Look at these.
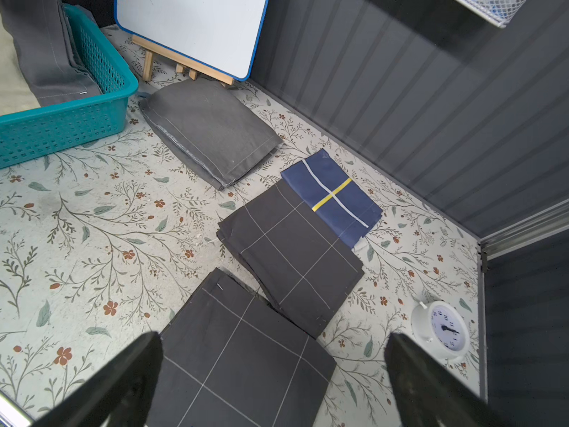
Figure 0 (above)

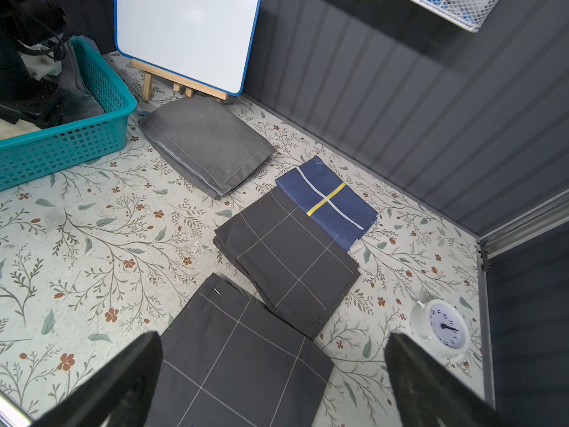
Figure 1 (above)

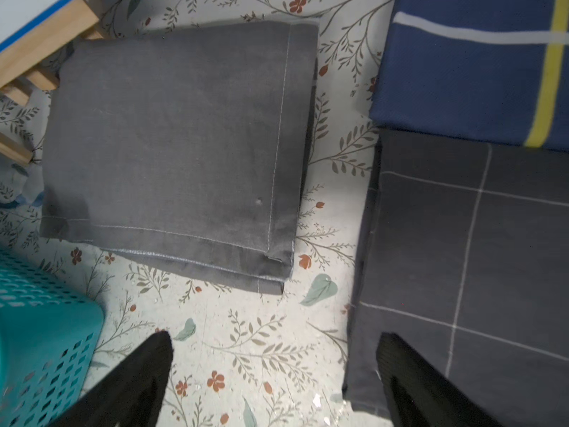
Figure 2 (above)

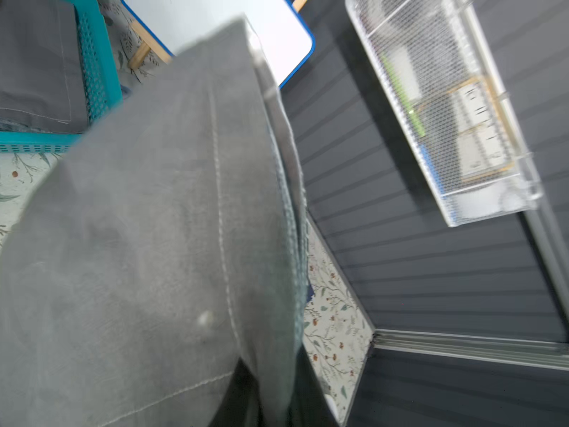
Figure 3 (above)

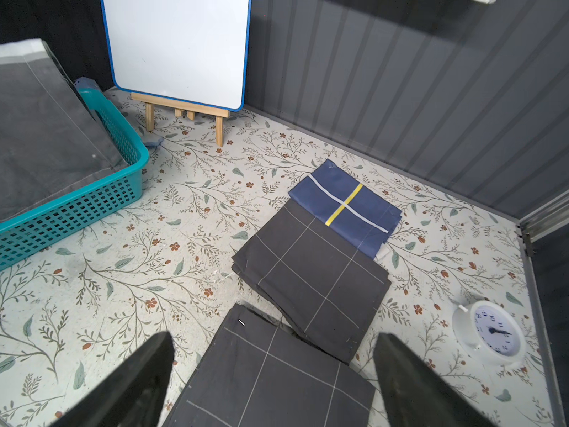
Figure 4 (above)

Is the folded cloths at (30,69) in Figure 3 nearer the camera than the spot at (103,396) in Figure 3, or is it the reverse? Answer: spot at (103,396) in Figure 3
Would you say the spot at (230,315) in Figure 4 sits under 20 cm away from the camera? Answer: No
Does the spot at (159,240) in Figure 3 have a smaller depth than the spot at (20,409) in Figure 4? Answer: Yes
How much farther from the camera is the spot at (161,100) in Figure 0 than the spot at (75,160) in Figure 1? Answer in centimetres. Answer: 6.8
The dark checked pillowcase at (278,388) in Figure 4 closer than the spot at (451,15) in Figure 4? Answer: Yes
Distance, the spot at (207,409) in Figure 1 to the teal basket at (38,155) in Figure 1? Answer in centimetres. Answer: 43.9
